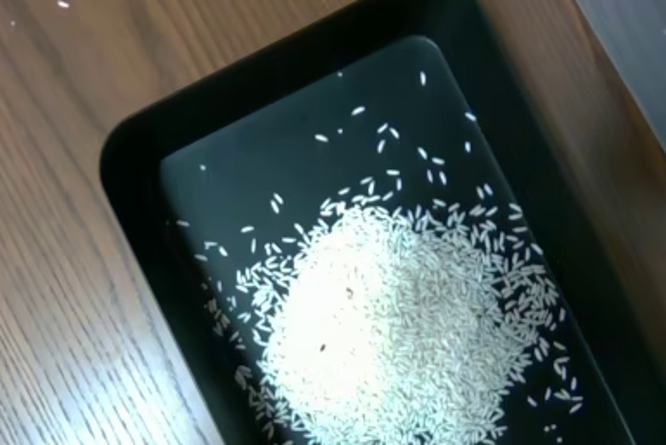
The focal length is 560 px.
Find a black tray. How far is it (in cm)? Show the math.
Location: (215, 149)
Edges: (216, 420), (591, 234)
Apparent size = sqrt((591 - 216)^2 + (420 - 234)^2) = 419 px
Real size: about 19.9 cm
Depth = focal length * real size / apparent size = 560 * 19.9 / 419 = 26.6 cm
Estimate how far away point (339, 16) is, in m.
0.253
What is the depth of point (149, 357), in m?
0.292
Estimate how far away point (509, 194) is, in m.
0.280
